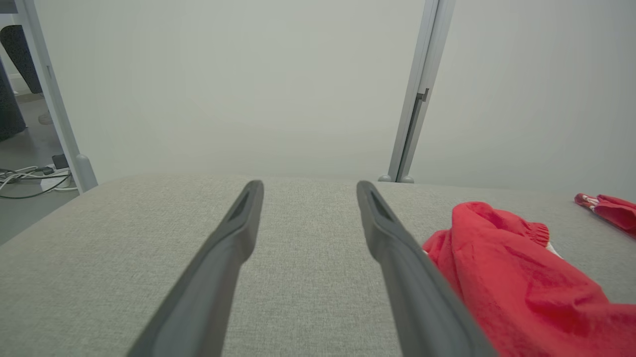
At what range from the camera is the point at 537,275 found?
175 millimetres

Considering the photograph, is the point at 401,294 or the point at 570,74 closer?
the point at 401,294

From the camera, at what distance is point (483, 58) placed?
588 mm

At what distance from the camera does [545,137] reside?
671mm

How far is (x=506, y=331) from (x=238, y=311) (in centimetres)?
19.8

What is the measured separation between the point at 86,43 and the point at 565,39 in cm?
120.3

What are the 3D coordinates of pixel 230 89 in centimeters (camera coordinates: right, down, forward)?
(-22.9, -21.9, 63.4)

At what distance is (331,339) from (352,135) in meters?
0.557

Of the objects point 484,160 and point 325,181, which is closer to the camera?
point 325,181

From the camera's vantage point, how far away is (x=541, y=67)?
59.0 cm

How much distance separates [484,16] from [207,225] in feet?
2.382

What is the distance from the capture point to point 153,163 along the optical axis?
0.740m

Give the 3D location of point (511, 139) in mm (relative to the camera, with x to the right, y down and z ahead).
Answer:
(554, -93, 679)

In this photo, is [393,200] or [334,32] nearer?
[393,200]

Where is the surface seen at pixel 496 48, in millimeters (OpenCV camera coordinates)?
(438, -305, 576)

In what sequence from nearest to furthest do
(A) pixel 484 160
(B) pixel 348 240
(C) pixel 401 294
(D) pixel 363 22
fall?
(C) pixel 401 294 → (B) pixel 348 240 → (D) pixel 363 22 → (A) pixel 484 160

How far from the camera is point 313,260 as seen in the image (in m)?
0.256

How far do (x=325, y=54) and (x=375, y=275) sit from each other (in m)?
0.529

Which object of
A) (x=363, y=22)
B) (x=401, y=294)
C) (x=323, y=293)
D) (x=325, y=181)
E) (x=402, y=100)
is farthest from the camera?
(x=402, y=100)

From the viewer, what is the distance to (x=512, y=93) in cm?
62.3

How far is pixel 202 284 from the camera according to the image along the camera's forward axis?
0.206 feet

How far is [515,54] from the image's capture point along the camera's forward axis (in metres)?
0.581

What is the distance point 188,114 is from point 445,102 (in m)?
0.702
